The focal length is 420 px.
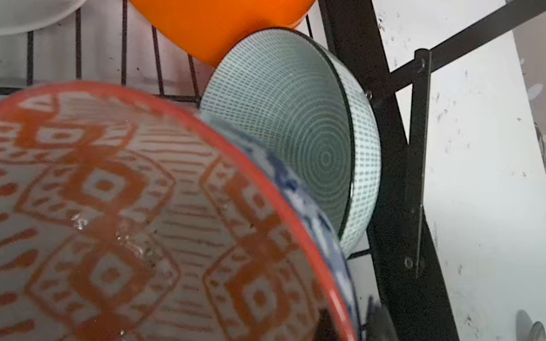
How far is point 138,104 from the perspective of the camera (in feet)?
0.291

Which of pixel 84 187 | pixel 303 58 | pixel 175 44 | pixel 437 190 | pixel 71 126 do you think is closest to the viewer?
pixel 71 126

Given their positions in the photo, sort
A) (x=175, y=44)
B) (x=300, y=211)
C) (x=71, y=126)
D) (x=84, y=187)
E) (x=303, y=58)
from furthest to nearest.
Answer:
(x=175, y=44)
(x=303, y=58)
(x=84, y=187)
(x=71, y=126)
(x=300, y=211)

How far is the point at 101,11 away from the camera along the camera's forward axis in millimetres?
225

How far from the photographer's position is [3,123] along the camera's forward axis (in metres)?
0.105

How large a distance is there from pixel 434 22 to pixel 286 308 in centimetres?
38.9

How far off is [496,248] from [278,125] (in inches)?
10.79

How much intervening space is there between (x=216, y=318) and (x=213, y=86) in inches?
4.52

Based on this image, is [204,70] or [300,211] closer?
[300,211]

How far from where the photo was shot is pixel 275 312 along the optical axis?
13.4 cm

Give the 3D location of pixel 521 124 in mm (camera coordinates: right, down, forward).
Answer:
(301, -50, 467)

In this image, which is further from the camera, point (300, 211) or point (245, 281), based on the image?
point (245, 281)

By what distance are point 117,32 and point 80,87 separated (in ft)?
0.493

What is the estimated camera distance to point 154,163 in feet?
0.433

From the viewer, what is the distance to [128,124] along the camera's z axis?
11.3 cm

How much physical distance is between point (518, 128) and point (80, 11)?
1.491ft

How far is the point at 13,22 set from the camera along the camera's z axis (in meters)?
0.187

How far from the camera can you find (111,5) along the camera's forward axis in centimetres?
22.7

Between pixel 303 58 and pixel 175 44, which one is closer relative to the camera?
pixel 303 58

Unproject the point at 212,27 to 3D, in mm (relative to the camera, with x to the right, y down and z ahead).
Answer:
(-30, -69, 217)

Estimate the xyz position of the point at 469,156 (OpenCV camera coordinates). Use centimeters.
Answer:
(19.4, -1.2, 39.3)

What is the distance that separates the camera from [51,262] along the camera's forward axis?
0.470ft

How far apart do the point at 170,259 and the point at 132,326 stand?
2.1 cm
